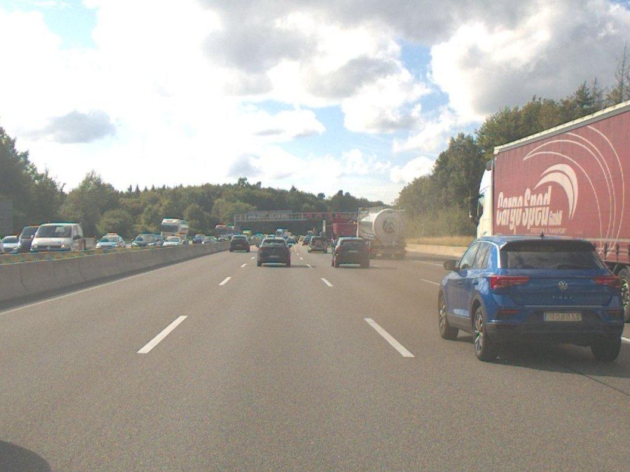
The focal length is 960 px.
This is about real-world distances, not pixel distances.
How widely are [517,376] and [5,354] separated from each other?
639cm

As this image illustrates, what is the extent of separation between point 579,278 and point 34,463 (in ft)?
20.6

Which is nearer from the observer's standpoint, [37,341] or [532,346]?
[532,346]

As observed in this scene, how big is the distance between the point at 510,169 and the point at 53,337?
16.2m

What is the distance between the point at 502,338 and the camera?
1099cm

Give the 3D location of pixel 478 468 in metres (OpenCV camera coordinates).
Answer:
(1.07, 1.46, 6.35)

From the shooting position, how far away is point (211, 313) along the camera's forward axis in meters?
18.9

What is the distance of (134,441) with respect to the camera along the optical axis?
712cm

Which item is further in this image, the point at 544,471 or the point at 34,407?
the point at 34,407

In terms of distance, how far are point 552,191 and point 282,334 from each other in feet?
34.1

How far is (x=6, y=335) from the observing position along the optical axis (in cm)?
1439

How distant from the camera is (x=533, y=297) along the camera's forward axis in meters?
10.4

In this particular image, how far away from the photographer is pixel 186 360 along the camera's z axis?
463 inches

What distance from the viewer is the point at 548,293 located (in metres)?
10.4

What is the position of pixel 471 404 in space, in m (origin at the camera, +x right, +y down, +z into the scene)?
(1.43, 1.48, 8.87)

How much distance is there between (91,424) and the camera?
774 centimetres

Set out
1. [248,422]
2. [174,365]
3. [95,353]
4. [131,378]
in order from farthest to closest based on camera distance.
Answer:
[95,353] > [174,365] > [131,378] > [248,422]

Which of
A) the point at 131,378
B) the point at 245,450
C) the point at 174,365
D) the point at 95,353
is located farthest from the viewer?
the point at 95,353

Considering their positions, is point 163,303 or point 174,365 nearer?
point 174,365

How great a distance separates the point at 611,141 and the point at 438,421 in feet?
40.6

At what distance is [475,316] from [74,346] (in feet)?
17.9

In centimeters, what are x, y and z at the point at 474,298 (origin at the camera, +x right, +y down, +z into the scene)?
(211, 79, 1279)

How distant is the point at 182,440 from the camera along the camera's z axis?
7145mm
